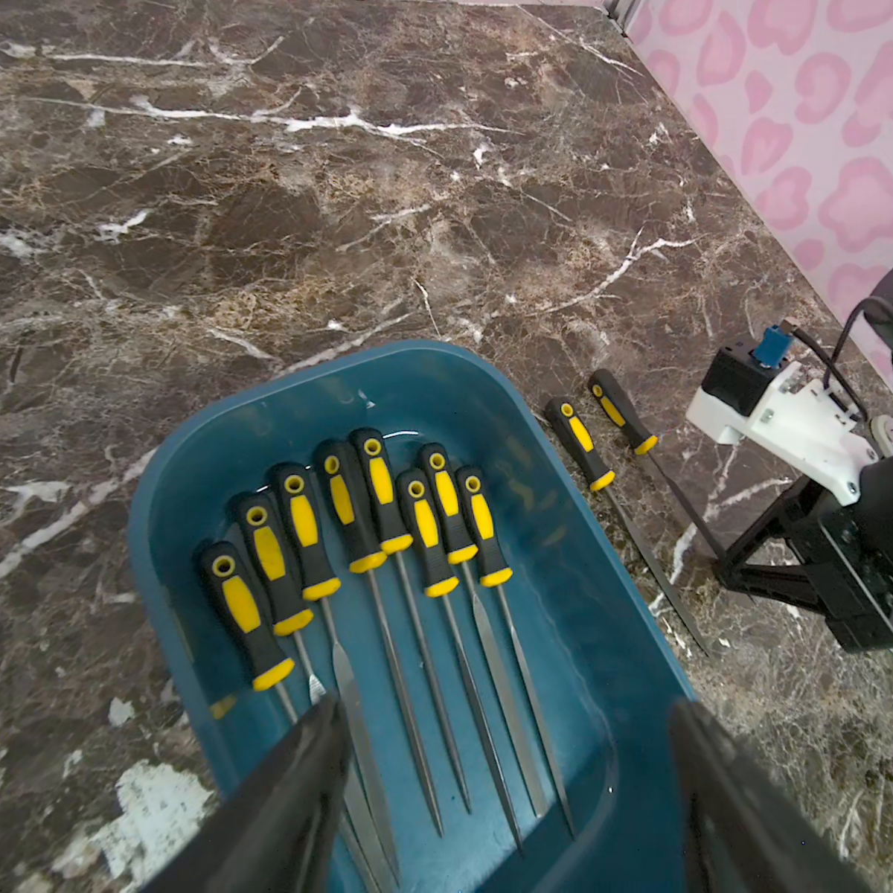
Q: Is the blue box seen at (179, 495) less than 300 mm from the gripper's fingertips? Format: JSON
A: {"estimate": true}
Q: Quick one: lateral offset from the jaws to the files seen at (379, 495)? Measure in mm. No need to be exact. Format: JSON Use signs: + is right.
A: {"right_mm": -63}
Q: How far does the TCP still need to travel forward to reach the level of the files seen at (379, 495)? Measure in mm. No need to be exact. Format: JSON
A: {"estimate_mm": 150}
